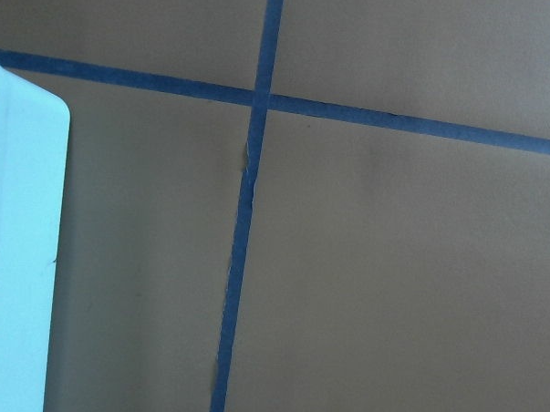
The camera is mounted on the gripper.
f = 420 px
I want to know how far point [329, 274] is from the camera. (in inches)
Roughly 11.6in.
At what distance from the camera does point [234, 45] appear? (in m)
Roughly 0.268m.
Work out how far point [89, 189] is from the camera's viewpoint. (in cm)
Roughly 27.2cm.
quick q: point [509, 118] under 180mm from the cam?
No.
